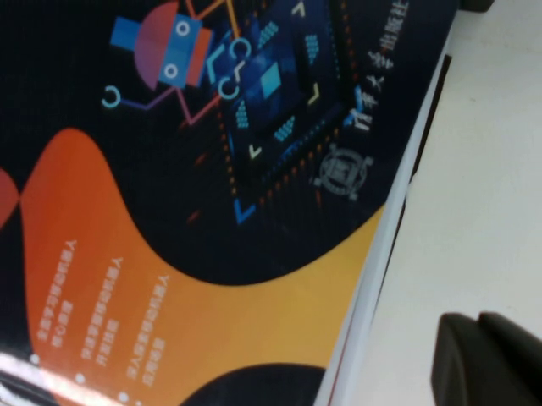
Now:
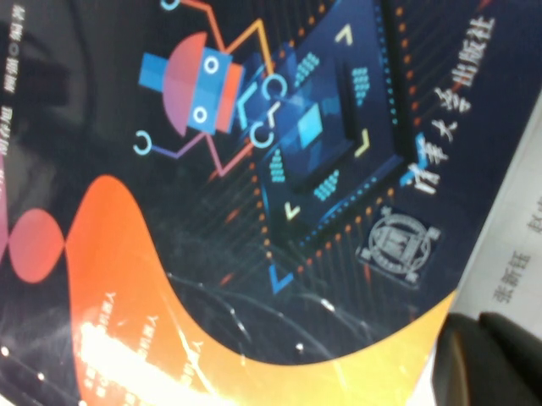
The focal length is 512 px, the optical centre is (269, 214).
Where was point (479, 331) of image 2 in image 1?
on the gripper
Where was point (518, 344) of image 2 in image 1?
on the gripper
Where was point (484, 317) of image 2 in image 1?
on the gripper
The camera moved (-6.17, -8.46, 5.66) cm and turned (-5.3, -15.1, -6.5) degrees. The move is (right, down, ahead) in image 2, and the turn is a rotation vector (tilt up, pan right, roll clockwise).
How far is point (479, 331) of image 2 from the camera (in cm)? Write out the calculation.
Match in image 1: it moves with the camera, so can't triangulate
Depth ≈ 10.4 cm
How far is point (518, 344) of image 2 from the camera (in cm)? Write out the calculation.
Match in image 1: it moves with the camera, so can't triangulate
Depth ≈ 9.8 cm
